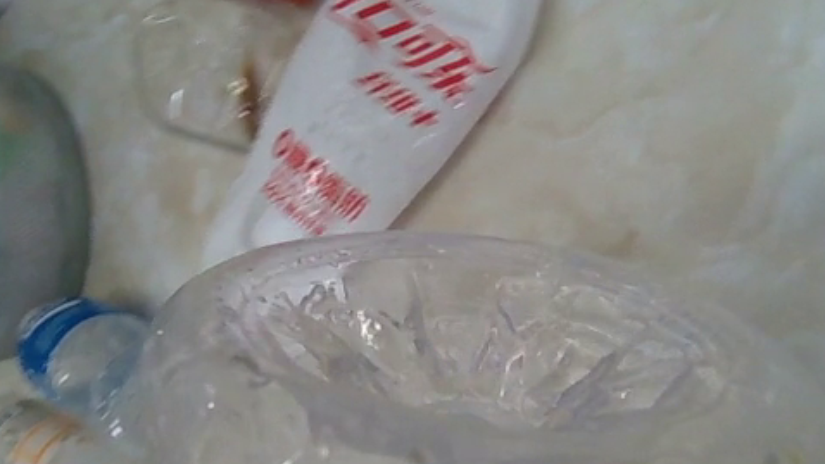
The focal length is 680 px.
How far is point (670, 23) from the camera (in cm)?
23.7
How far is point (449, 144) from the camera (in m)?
0.270
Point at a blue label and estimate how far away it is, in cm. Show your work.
Pixel: (47, 323)
Opposite edges: (24, 371), (89, 300)
Span in pixels = √((89 − 24)² + (371 − 300)²) = 96 px
True span ≈ 5.3 cm
Depth = focal length × true span ÷ span in pixels = 680 × 5.3 ÷ 96 = 37.5 cm
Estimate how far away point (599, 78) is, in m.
0.252
